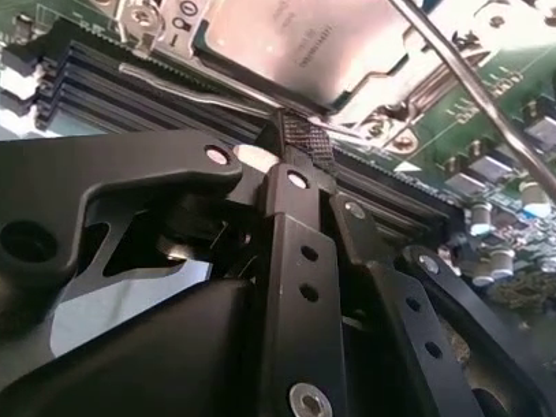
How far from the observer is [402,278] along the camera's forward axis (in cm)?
10.1

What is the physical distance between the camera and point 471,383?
104 millimetres

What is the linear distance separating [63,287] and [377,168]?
123mm

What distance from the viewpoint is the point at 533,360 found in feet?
0.341

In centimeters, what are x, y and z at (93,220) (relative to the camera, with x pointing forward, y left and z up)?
(8.8, 3.0, -0.2)

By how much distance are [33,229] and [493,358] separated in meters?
0.083

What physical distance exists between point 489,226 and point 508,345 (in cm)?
7.8

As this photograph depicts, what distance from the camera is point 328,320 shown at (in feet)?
0.265

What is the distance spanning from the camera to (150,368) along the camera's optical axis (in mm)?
67

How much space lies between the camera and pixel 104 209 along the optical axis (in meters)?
0.089

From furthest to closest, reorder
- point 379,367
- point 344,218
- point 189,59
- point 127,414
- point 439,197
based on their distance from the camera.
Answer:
point 439,197 > point 189,59 > point 344,218 > point 379,367 > point 127,414

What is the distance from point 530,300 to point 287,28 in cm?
16.8

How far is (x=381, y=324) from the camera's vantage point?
0.089 meters

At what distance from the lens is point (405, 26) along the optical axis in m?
0.118

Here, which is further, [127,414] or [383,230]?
[383,230]

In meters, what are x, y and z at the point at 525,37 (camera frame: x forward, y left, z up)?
(0.120, -0.057, 0.039)

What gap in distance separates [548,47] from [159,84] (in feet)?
0.341

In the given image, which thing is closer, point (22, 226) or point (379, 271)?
point (22, 226)

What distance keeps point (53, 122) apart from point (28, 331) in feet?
0.416

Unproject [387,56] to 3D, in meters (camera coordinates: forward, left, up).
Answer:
(0.127, -0.026, 0.036)

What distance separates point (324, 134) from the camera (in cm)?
15.2

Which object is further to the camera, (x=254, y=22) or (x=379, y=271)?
(x=254, y=22)

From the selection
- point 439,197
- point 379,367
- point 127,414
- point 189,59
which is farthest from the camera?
point 439,197
